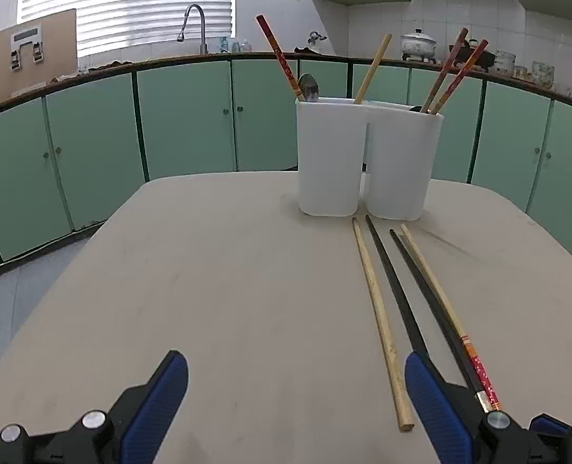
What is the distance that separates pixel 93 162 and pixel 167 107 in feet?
1.416

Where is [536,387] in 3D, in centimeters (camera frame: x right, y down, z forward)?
(15.7, 9.2, 13.9)

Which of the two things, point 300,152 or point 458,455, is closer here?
point 458,455

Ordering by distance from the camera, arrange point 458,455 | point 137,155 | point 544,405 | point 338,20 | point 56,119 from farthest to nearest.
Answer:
point 338,20 → point 137,155 → point 56,119 → point 544,405 → point 458,455

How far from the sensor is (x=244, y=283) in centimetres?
24.5

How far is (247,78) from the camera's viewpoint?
1575 millimetres

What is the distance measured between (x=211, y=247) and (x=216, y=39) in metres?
2.128

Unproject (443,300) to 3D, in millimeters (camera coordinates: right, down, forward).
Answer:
(117, 48, 218)

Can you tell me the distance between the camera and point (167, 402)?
0.090 metres

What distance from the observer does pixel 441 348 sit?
0.588 feet

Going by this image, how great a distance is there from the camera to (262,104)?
1.693m

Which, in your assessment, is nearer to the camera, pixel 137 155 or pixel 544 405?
pixel 544 405

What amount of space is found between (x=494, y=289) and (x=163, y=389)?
0.847ft

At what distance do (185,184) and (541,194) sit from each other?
1.568 metres

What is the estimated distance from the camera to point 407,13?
6.459ft

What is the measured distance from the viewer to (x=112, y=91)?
1.225m

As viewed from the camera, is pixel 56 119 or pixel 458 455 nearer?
pixel 458 455

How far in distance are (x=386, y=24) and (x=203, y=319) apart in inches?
108.98

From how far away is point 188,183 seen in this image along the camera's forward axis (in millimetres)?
455

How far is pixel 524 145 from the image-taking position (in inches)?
47.71

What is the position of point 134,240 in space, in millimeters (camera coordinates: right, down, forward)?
(-158, 5, 313)

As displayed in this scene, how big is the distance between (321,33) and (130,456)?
9.427 ft

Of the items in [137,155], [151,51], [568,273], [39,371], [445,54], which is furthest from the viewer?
[445,54]
